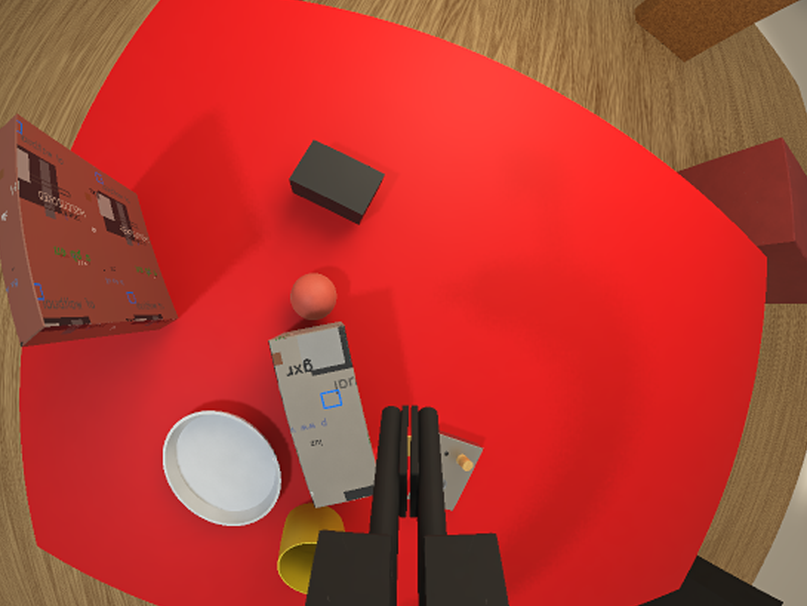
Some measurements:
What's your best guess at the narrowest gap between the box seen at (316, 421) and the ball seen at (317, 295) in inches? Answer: 0.2 in
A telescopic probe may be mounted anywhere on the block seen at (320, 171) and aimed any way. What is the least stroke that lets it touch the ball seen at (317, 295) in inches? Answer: 2.3 in
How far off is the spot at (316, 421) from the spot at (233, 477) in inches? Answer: 5.9 in
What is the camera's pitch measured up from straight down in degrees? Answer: 12 degrees
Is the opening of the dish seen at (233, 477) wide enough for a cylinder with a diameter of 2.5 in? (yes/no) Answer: yes
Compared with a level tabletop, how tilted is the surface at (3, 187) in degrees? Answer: 0 degrees
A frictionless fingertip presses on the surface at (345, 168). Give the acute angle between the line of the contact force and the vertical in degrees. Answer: 0 degrees
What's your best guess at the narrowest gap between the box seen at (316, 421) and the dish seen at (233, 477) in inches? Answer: 1.3 in
